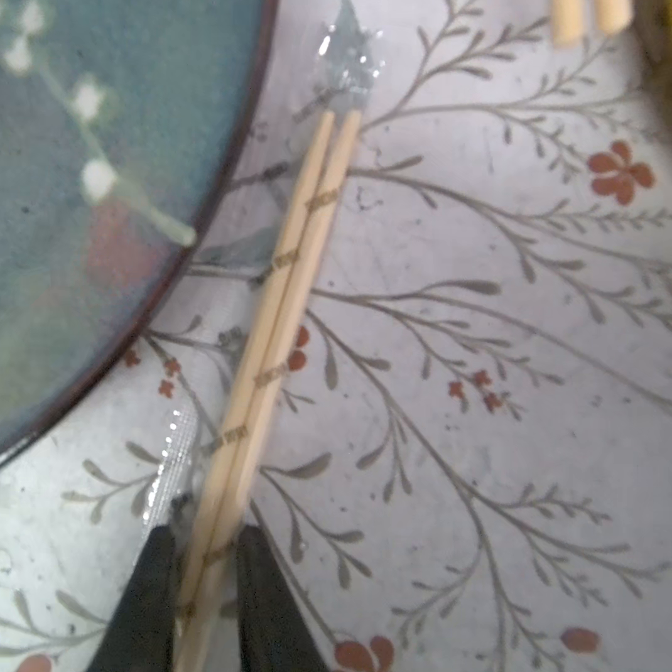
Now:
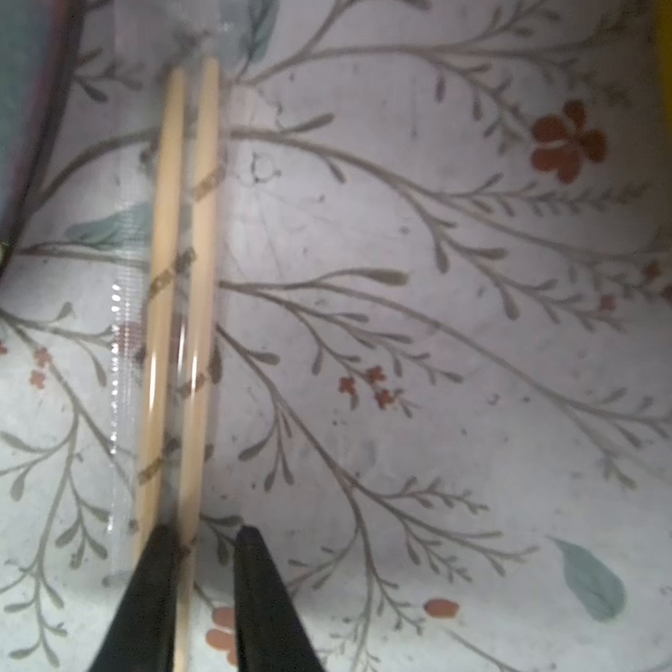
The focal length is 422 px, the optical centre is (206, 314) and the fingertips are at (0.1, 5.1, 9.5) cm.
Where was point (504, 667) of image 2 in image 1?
out of view
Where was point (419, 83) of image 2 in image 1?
[489, 131]
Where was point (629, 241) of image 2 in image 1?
out of view
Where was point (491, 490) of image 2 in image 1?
[610, 497]
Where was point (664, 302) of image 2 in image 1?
out of view
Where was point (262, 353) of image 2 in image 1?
[374, 359]
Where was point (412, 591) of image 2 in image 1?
[547, 619]
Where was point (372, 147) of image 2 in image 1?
[457, 181]
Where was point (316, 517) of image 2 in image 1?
[438, 531]
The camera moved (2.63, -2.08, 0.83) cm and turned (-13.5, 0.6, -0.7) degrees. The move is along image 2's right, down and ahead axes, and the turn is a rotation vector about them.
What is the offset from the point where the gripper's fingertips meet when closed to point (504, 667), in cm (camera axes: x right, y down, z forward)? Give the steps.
Same point in image 1: out of view, so can't triangulate
Depth ~ 10.6 cm
Right of the camera ~ 7.5 cm
Down from the camera ~ 8.3 cm
Offset = (right, down, depth) - fingertips = (7.5, 8.3, 10.6) - (0.1, 5.1, 9.5) = (7.4, 3.2, 1.1) cm
If I closed now, would that point be between the fingertips? no
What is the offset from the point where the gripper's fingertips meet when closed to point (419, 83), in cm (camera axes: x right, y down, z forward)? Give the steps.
Same point in image 1: (489, 131)
Lens distortion: small
With the camera's turn undone = (489, 131) rotated by (13.5, -0.6, 0.7) degrees = (526, 3)
Shift in x = 526 - 419 = 107 px
Pixels from centre = 526 - 206 = 320 px
Depth = (focal length * move right - pixels from centre * move ahead) / shift = (422 * 2.63 - 320 * 0.83) / 107 = (1109.86 - 265.6) / 107 = 844.26 / 107 = 7.9 cm
Right of the camera ~ 4.0 cm
Down from the camera ~ -4.0 cm
Offset = (right, down, depth) - fingertips = (4.0, -4.0, 7.9) - (0.1, 5.1, 9.5) = (3.9, -9.1, -1.6) cm
If I closed now, would that point be between the fingertips? no
